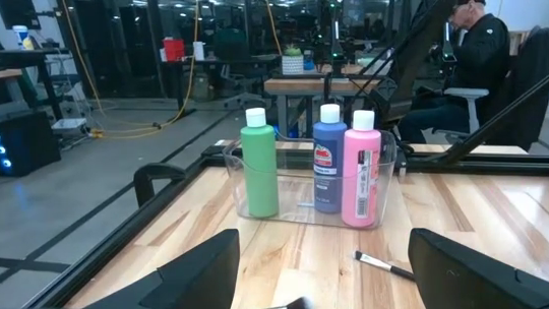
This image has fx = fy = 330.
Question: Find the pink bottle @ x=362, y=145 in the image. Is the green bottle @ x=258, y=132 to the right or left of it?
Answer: left

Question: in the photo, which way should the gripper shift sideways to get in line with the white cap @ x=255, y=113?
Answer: left

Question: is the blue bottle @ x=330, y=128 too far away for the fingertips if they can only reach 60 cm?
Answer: no

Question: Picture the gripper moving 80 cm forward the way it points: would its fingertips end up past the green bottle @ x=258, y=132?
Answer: yes

